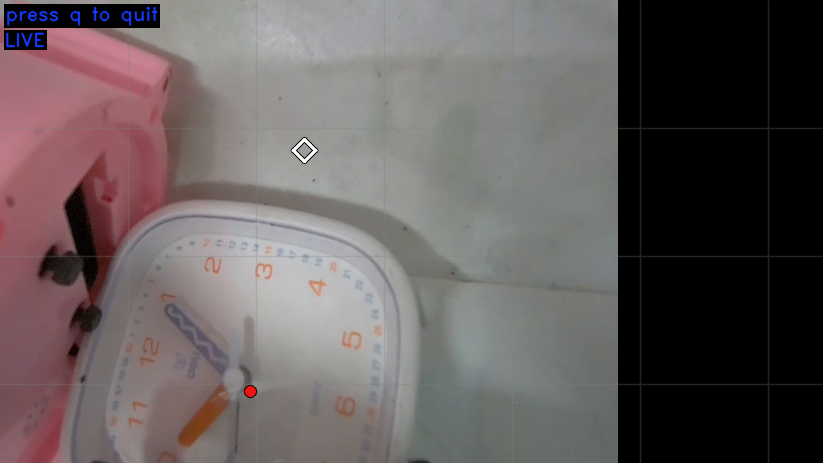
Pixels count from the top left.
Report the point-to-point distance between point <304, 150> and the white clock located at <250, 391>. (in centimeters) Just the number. 6.8
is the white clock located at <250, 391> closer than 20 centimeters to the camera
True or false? True
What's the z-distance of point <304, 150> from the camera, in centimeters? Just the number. 12.5
